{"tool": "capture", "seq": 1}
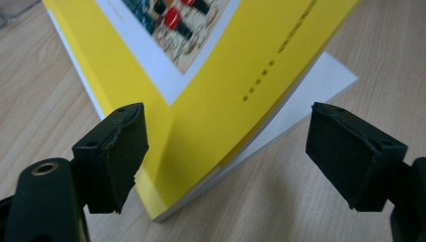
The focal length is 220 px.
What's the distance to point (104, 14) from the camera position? Roughly 16.1cm.
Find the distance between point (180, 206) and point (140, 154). The distance is about 4.1cm.
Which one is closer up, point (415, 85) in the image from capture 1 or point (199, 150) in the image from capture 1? Point (199, 150) in the image from capture 1 is closest.
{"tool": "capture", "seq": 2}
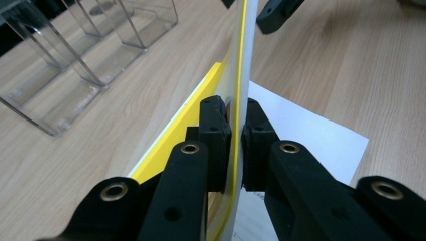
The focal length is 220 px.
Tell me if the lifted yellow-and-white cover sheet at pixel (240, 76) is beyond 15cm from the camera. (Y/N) N
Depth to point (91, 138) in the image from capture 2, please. 24.0cm.
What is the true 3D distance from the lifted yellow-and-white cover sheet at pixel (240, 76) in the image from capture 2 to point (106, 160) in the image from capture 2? Roughly 18.5cm.
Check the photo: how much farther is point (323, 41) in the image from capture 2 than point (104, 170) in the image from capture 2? The gap is 5.0cm.
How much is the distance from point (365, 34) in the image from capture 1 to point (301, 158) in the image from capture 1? Somewhere around 12.1cm.
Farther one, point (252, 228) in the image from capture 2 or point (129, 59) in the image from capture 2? I'd go with point (129, 59) in the image from capture 2.
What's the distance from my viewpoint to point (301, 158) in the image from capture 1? The camera is 12.5cm from point (301, 158) in the image from capture 1.
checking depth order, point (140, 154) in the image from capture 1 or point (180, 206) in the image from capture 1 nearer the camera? Point (140, 154) in the image from capture 1, by the look of it.
